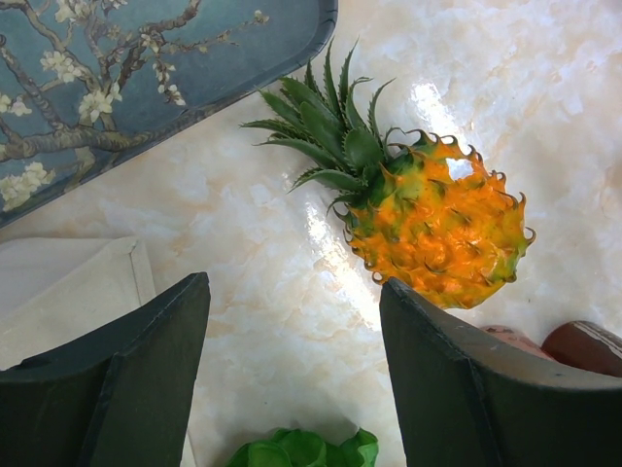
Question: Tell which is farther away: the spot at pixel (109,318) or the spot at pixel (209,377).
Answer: the spot at pixel (209,377)

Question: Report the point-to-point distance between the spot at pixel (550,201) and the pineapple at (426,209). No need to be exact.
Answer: 17 cm

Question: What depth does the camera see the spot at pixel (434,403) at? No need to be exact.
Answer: 9 cm

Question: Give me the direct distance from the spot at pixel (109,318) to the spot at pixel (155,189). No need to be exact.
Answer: 10 cm

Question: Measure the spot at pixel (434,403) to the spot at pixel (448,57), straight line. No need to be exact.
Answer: 29 cm

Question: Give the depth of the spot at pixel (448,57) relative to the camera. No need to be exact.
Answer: 32 cm

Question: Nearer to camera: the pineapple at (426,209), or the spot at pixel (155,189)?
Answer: the pineapple at (426,209)

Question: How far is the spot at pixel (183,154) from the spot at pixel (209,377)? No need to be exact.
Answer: 18 cm

